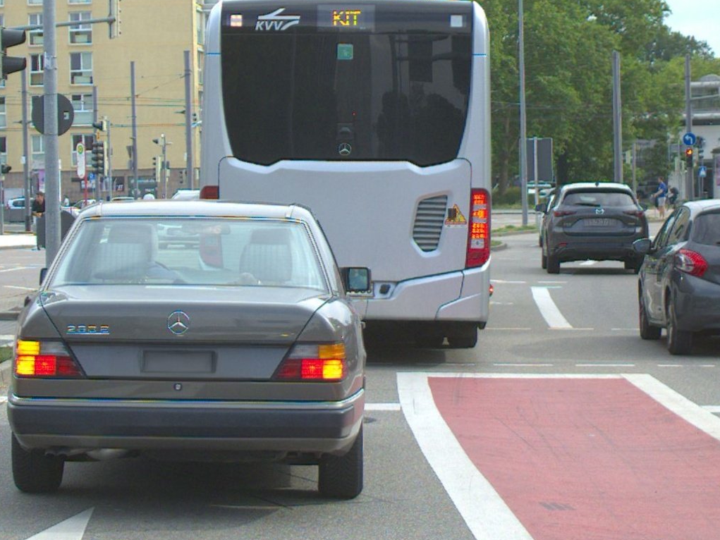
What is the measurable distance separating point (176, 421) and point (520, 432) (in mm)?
5310

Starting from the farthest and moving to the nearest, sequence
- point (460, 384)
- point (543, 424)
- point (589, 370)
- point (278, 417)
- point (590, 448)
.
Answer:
point (589, 370)
point (460, 384)
point (543, 424)
point (590, 448)
point (278, 417)

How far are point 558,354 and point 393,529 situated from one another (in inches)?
470

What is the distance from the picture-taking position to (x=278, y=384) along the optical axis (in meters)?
10.5

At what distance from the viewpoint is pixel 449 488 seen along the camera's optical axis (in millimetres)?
12402

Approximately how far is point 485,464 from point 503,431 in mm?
1861

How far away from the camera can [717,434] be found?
15270 mm

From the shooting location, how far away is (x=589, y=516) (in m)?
11.4

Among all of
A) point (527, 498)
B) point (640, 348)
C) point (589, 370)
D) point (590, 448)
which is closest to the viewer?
point (527, 498)

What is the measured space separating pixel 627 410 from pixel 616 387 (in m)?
2.11

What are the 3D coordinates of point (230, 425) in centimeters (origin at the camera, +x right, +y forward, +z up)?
(-56, 1044, -67)

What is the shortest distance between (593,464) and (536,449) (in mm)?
871

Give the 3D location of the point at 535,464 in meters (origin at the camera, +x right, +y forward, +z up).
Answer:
(0.98, 13.59, -1.08)

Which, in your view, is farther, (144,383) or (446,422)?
(446,422)

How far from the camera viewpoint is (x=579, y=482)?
12785 millimetres

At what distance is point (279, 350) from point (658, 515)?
2.21 meters

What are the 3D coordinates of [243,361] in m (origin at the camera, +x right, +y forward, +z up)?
(-0.50, 10.48, -0.39)

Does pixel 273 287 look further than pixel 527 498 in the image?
No

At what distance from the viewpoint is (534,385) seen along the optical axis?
62.6 ft

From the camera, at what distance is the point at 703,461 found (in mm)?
13803

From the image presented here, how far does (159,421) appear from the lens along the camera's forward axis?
1043cm

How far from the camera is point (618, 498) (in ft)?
40.2

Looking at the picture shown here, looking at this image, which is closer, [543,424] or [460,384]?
[543,424]
